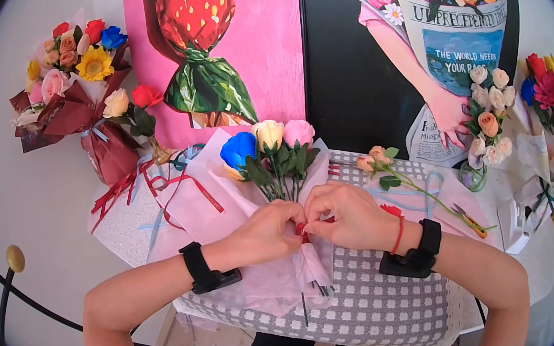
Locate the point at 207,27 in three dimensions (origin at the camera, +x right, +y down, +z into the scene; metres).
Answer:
(-0.136, -0.280, 0.319)

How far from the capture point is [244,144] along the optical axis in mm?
326

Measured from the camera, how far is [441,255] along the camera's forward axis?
152 millimetres

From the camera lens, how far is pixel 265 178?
32.6 cm

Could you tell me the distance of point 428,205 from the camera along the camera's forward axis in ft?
1.020

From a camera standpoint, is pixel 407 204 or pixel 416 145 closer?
pixel 407 204

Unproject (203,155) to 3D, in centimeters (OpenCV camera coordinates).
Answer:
(-16.0, -3.8, 44.1)

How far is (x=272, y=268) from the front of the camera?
27.9 cm

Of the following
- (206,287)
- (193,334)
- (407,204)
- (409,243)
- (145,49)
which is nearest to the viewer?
(409,243)

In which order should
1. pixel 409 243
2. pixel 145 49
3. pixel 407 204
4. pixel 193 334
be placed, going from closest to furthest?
pixel 409 243, pixel 407 204, pixel 145 49, pixel 193 334

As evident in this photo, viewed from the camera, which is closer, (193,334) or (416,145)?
(416,145)

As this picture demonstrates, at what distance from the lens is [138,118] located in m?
0.401

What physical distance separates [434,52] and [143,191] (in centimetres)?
66.8

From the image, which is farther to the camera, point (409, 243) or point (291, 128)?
point (291, 128)

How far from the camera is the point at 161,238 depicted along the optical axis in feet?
1.074

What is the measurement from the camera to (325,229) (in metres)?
0.231

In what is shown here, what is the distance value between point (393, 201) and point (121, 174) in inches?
24.46

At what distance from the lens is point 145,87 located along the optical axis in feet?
1.227

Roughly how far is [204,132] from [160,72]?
0.188m

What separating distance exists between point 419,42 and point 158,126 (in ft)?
2.086

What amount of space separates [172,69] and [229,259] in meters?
0.411

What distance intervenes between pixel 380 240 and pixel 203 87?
421 millimetres

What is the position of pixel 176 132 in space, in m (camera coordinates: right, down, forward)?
(-0.266, -0.106, 0.504)
